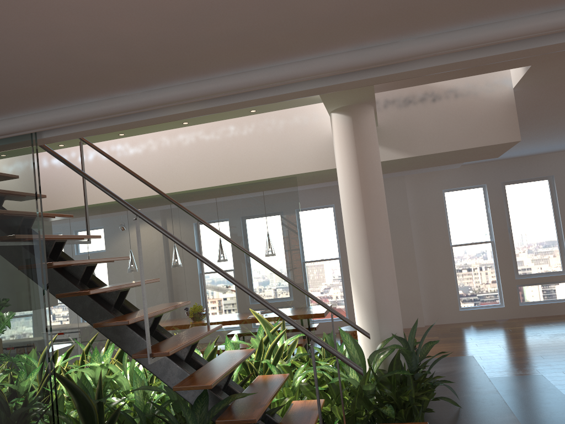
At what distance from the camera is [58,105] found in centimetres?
214

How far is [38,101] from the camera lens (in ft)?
6.79

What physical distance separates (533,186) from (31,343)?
27.3 ft

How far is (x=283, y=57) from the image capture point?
1.90 m

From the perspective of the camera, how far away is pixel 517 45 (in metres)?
1.91

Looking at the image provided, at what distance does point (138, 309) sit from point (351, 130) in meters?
1.87

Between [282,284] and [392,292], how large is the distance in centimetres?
134

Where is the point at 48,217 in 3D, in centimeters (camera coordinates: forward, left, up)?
(315, 150, -4)

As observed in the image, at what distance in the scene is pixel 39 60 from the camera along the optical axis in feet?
5.50

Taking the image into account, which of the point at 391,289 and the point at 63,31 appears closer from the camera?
the point at 63,31

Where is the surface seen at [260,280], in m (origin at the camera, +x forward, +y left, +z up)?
(4.56, 0.21, -0.64)

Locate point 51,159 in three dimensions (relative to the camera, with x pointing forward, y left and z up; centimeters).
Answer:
(494, 234, 53)

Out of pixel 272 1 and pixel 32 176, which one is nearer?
pixel 272 1

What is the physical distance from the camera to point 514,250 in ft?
27.6

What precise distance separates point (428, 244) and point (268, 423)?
6580mm

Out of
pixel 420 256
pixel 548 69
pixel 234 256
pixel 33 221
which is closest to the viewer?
pixel 33 221

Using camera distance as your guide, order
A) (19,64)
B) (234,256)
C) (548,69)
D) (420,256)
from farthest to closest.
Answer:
(420,256), (234,256), (548,69), (19,64)

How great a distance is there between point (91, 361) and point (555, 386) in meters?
4.25

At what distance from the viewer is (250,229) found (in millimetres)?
4608

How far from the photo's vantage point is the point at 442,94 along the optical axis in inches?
163

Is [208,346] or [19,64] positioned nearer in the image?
[19,64]

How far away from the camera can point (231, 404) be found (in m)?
2.50

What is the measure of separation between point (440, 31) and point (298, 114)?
8.64ft
